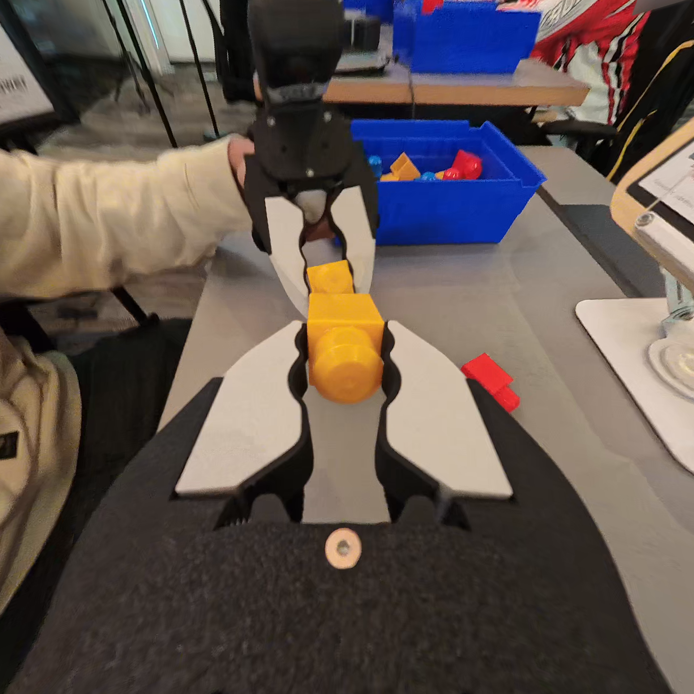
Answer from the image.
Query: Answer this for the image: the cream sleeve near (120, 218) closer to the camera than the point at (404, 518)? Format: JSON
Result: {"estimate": false}
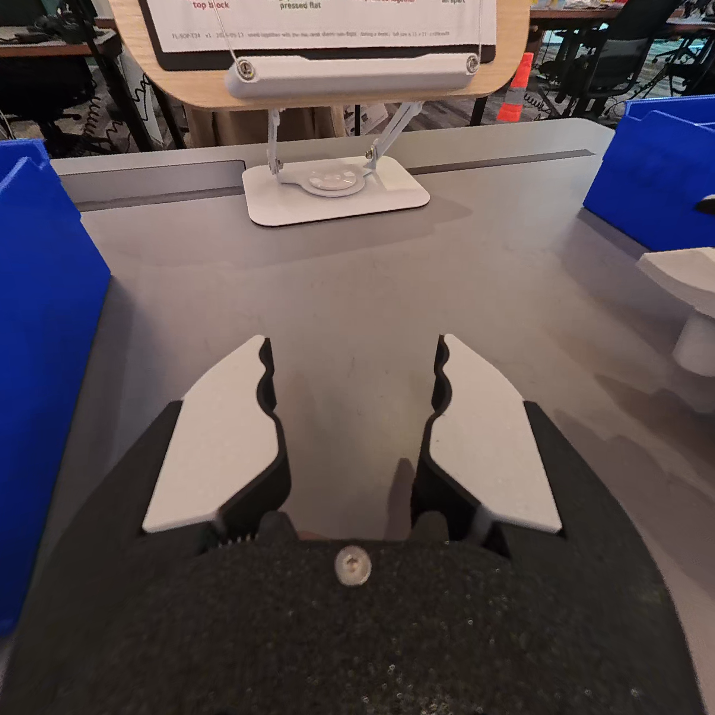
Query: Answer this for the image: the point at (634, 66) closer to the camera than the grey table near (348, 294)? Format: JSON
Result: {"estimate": false}
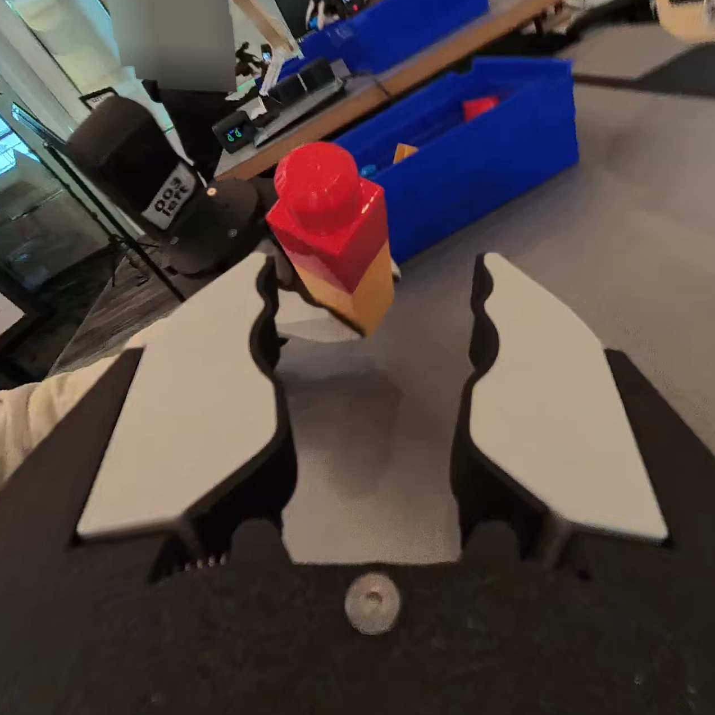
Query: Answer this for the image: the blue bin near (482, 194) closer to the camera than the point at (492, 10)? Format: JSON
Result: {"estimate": true}
